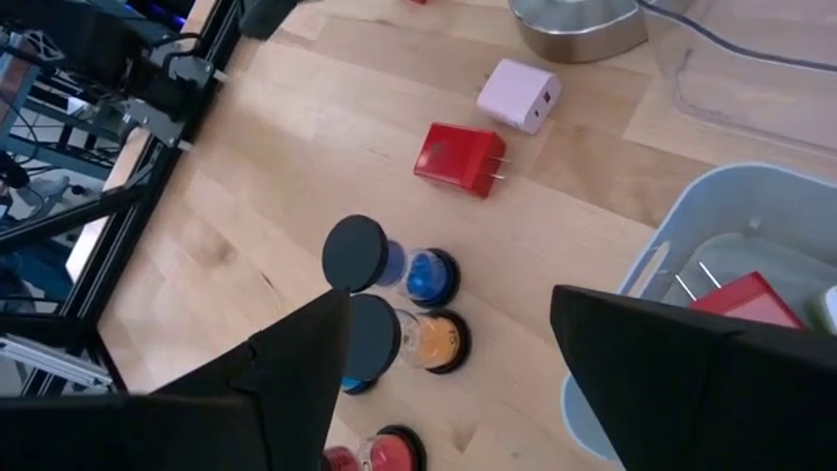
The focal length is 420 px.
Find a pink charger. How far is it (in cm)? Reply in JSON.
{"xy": [521, 90], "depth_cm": 29.7}
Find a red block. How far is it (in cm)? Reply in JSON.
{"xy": [463, 151], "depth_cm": 31.0}
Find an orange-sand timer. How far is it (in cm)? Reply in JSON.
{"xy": [420, 338], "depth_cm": 26.3}
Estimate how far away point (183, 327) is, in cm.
48.9
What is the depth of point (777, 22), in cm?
24.7
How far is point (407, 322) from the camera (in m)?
0.243
